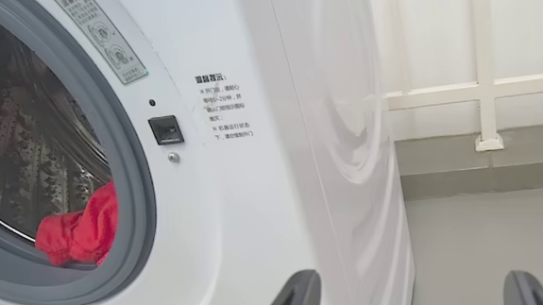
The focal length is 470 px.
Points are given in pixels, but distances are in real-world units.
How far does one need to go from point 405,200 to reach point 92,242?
890mm

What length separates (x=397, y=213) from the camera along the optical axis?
73.7 centimetres

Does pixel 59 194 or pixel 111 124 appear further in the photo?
pixel 59 194

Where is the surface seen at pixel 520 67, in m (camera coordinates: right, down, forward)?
(0.655, -0.241, 1.183)

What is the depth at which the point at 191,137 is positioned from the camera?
404 mm

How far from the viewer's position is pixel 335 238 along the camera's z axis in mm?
439

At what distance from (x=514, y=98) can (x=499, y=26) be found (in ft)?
0.697

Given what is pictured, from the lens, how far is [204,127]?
0.375 m

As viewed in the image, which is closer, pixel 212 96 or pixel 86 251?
pixel 212 96

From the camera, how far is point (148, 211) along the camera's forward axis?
1.490 ft

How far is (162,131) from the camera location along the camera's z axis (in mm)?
416

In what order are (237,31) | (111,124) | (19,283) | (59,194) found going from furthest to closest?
(59,194) > (19,283) > (111,124) > (237,31)

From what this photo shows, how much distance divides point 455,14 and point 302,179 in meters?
1.002

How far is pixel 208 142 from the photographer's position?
37.8cm

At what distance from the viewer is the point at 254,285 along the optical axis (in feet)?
1.381

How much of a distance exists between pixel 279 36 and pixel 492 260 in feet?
2.410

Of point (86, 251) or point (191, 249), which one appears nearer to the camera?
point (191, 249)

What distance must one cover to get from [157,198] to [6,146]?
49.1 centimetres

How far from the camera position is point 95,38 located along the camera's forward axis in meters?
0.403

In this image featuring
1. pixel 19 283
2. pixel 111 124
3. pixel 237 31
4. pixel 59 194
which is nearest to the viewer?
pixel 237 31

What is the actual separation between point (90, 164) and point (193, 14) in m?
0.636

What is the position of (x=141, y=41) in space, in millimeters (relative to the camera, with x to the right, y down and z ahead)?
(-89, -77, 388)

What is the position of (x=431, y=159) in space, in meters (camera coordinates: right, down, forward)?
(0.443, 0.009, 1.278)
